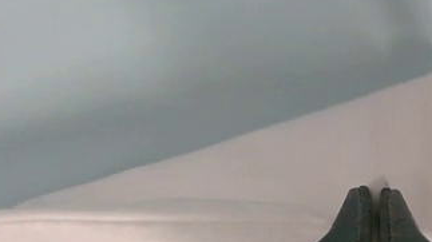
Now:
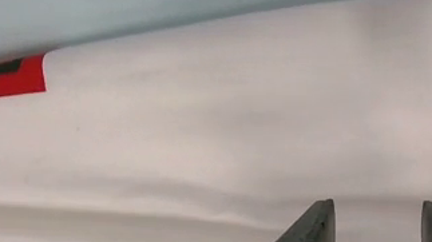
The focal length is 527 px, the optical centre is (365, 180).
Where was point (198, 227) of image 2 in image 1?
out of view
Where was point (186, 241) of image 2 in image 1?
out of view
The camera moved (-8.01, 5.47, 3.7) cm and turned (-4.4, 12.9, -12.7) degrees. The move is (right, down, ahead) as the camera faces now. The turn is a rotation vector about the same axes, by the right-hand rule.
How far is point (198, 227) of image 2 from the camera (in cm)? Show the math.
Same point in image 1: out of view, so can't triangulate
Depth by eye: about 27.6 cm
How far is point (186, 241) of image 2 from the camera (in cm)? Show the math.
Same point in image 1: out of view, so can't triangulate
Depth by eye: about 28.2 cm
